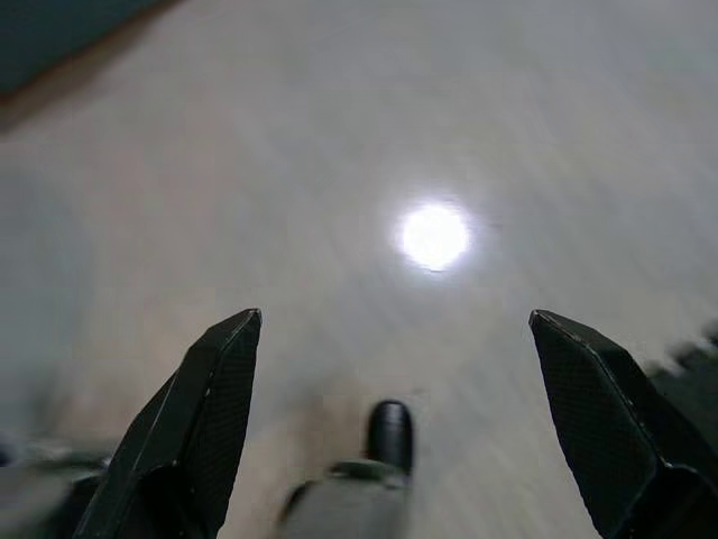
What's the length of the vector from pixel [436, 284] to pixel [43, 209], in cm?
Around 64.7 centimeters, point to point.
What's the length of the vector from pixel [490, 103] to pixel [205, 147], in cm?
Around 45.4 centimeters, point to point.
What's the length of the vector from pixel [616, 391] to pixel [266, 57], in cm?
Around 76.2 centimeters, point to point.
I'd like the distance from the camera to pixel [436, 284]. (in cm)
Pixel [436, 284] sits about 65.9 centimeters away.
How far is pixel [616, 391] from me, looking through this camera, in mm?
The camera is 75 millimeters from pixel [616, 391].
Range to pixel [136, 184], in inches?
Roughly 28.7 inches from the viewpoint.
